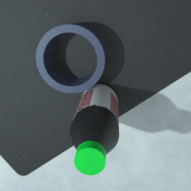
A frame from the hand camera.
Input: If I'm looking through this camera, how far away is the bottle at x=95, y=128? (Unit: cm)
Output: Somewhere near 25.0 centimetres.
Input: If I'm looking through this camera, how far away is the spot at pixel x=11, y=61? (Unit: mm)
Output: Approximately 386 millimetres.
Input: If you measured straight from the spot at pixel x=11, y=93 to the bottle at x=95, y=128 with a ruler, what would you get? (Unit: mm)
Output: It comes to 212 millimetres.
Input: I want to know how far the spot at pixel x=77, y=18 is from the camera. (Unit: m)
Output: It's about 0.357 metres away.
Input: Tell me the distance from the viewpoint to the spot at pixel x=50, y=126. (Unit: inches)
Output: Around 16.5 inches.
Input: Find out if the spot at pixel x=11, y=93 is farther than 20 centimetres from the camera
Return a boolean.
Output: true
